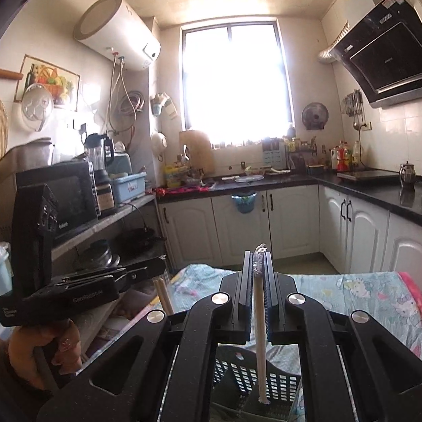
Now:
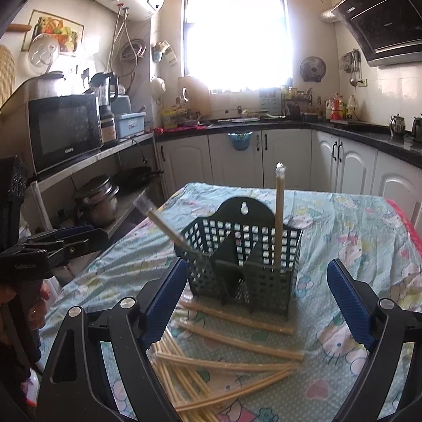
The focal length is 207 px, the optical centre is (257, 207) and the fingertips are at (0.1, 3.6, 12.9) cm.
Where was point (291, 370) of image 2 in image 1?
out of view
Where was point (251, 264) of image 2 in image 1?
[248, 414]
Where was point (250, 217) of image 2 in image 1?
[245, 362]
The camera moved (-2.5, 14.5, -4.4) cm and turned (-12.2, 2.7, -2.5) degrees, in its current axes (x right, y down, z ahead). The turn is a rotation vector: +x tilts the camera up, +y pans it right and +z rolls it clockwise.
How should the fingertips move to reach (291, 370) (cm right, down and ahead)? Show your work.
Same point in image 1: out of view, so can't triangulate
Depth ≈ 20.2 cm
Right of the camera ≈ 4.4 cm
Down from the camera ≈ 21.1 cm
From the fingertips = (right, down, depth) - fingertips = (4.4, 21.1, 20.2) - (0.1, 3.6, 12.9) = (4.3, 17.5, 7.3) cm
Is that point where the fingertips would close? no
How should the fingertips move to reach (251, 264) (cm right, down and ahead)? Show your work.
Same point in image 1: (248, 414)
Lens distortion: too large to triangulate
Depth ≈ 25.1 cm
Right of the camera ≈ -0.8 cm
Down from the camera ≈ 7.1 cm
From the fingertips = (right, down, depth) - fingertips = (-0.8, 7.1, 25.1) - (0.1, 3.6, 12.9) = (-0.9, 3.5, 12.2) cm
Is that point where the fingertips would close? no
